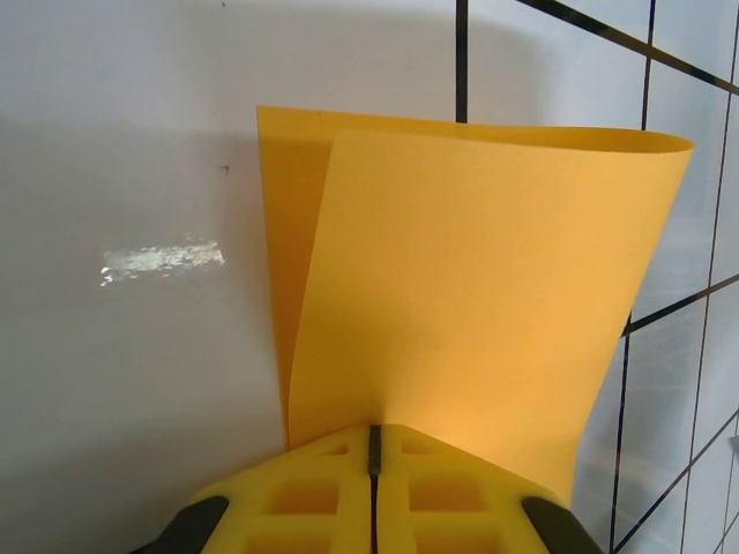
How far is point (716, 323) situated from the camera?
0.254m

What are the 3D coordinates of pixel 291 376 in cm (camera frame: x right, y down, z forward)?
(-1.3, 1.7, 8.1)

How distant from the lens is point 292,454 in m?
0.076

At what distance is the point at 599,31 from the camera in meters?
0.135

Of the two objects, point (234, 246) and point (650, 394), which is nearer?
point (234, 246)

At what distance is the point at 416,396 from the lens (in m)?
0.096

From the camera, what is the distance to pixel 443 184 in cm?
8.0

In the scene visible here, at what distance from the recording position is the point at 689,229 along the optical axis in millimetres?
207

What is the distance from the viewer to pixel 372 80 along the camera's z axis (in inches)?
3.32

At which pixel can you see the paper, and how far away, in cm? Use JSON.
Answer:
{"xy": [462, 289], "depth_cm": 9.2}

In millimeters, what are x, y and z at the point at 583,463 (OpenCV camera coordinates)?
(78, 67, 164)

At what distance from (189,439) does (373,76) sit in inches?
2.77

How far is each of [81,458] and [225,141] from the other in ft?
0.161

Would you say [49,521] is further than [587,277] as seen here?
No

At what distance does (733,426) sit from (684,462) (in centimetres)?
10.4

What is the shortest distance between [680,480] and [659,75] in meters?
0.212

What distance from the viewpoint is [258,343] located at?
0.250 ft

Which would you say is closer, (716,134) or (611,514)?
(611,514)
